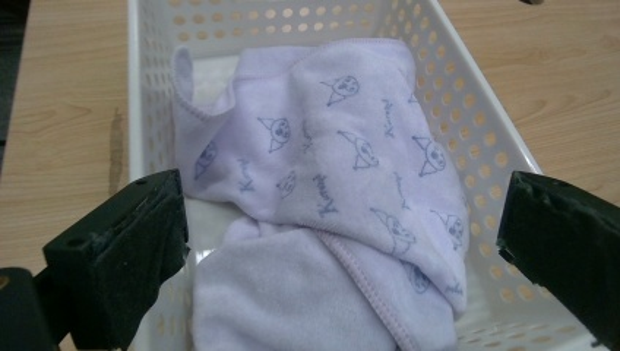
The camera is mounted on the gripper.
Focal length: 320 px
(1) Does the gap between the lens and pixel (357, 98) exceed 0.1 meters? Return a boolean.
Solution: true
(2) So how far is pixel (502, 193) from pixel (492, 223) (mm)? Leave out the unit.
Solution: 22
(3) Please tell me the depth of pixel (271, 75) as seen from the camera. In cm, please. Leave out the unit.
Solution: 25.1
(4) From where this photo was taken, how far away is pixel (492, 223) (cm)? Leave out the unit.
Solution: 20.6
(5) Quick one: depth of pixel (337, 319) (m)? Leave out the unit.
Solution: 0.153
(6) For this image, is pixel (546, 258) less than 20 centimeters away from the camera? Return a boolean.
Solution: true
